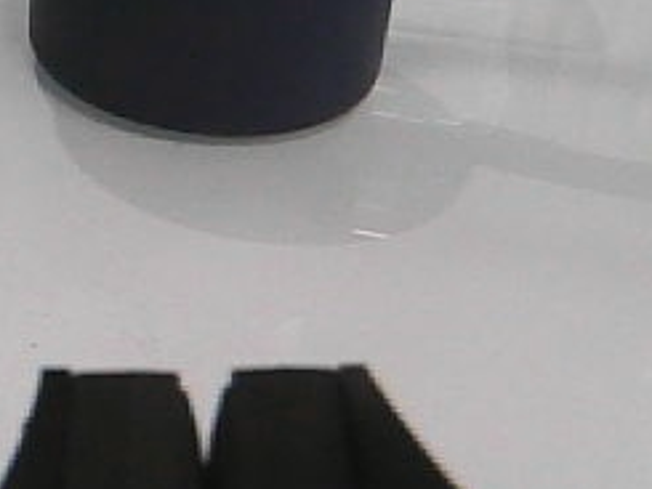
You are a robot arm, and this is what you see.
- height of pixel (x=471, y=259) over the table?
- roughly 0 millimetres
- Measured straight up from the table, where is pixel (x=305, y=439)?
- roughly 196 millimetres
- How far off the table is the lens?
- roughly 265 millimetres
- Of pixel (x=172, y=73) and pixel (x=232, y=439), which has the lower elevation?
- pixel (x=172, y=73)
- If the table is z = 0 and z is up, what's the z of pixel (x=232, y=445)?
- roughly 196 millimetres
